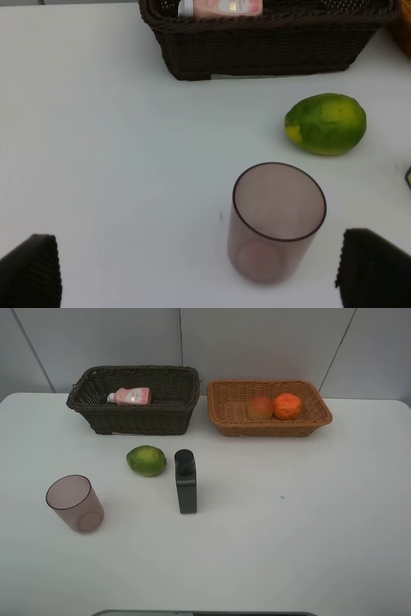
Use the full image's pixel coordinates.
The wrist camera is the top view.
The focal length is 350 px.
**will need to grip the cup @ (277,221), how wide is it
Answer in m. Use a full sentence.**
Measured across, the cup @ (277,221) comes to 0.071 m.

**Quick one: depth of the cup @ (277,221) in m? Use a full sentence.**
As far as I can tell, the cup @ (277,221) is 0.338 m from the camera.

